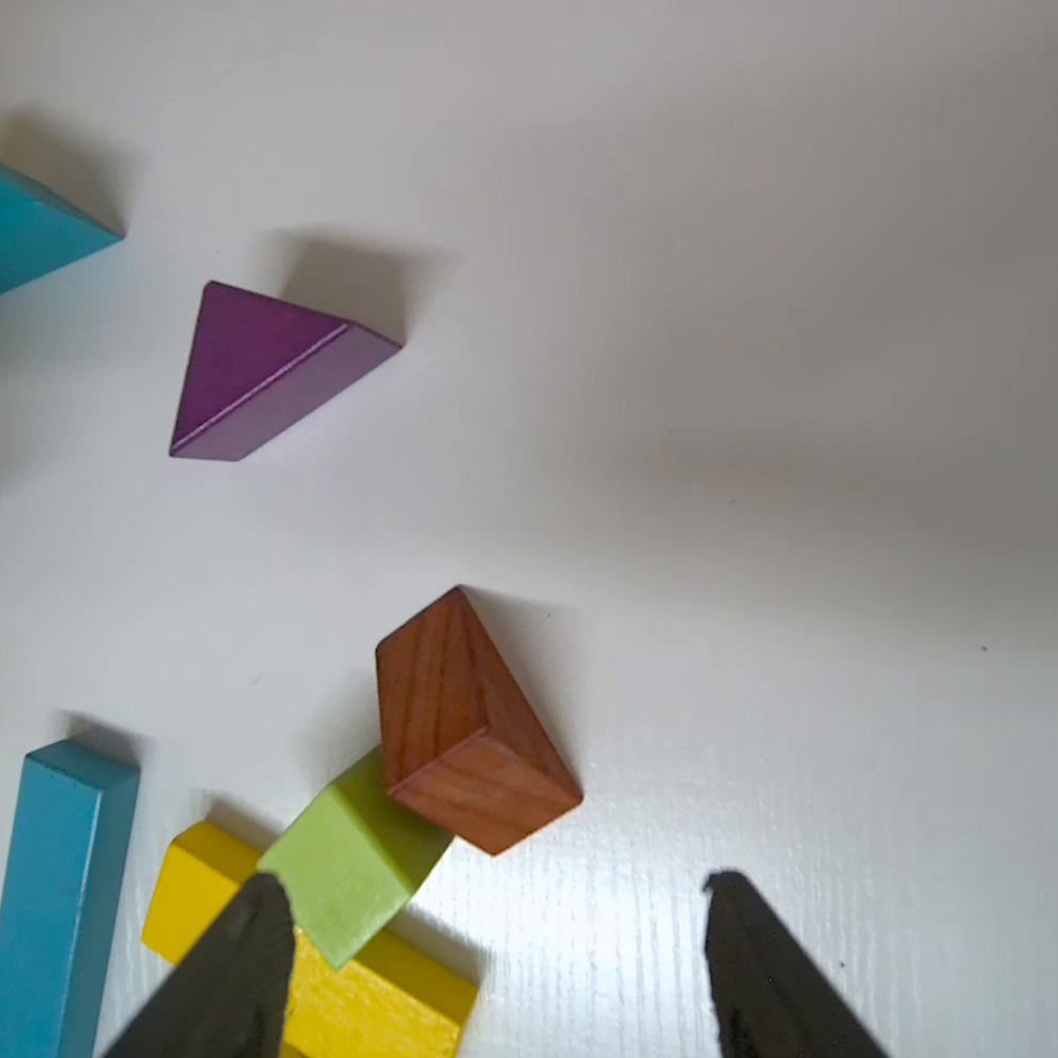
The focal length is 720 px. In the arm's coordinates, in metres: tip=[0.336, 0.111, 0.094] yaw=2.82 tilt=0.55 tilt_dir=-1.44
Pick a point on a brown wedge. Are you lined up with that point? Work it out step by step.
Brown wedge: pixel (471, 727)
Spot straight below the gripper: (576, 743)
Error right in the image ≈ -0.019 m
Error up in the image ≈ 0.009 m
Image right, in the arm's axes = (cos(yaw), sin(yaw)) = (cos(2.82), sin(2.82)) = (-0.949, 0.316)
Image up, in the arm's axes = (-sin(yaw), cos(yaw)) = (-0.316, -0.949)
Move = error right × image right + error up × image up = -0.019 × (-0.949, 0.316) + 0.009 × (-0.316, -0.949) = (0.015, -0.015) m
Target = tip + move = (0.336, 0.111) + (0.015, -0.015) = (0.351, 0.096) m
Distance to move = √(0.015² + (-0.015)²) = 0.021 m
Lined up (within 0.02 m)? 0.021 ≥ 0.02, so no
